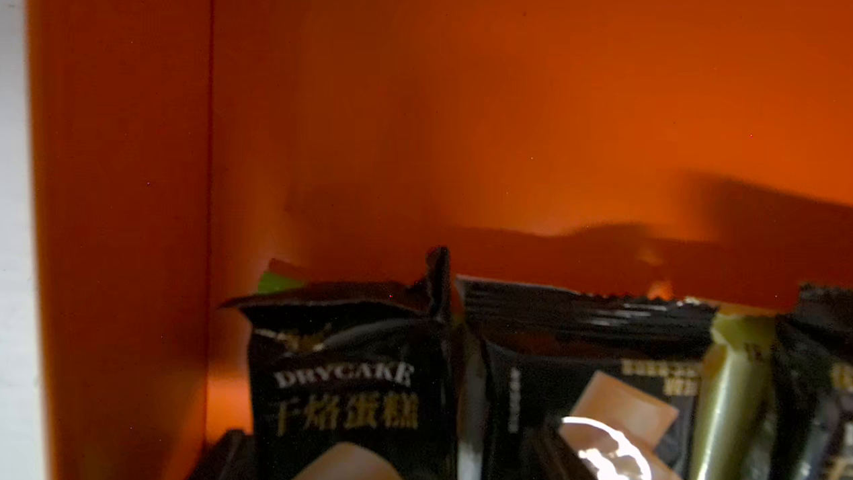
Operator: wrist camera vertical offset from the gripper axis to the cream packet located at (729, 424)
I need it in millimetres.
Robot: A correction of 10 millimetres up.
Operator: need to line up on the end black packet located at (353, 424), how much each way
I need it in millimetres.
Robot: Roughly 8 millimetres left and 7 millimetres up.
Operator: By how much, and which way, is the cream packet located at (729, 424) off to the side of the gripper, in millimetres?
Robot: It's 66 millimetres right.
